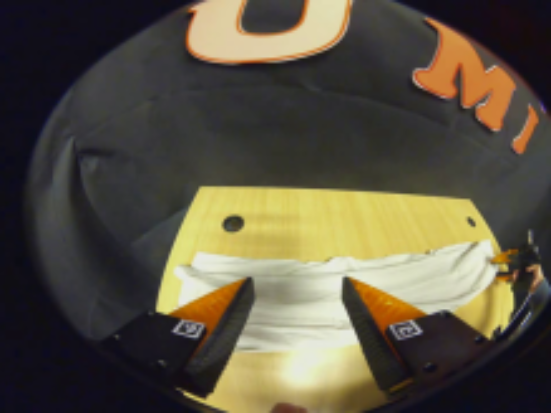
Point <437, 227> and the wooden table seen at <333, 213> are 36 centimetres apart.
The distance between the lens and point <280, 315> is 27 centimetres.
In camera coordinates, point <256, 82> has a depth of 26 centimetres.
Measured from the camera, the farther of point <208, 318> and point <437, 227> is point <437, 227>.
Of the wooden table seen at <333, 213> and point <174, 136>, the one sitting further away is the wooden table seen at <333, 213>.
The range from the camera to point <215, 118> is 33 centimetres.
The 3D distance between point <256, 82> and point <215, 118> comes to 12 centimetres.
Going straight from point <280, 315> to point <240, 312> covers 22 centimetres.
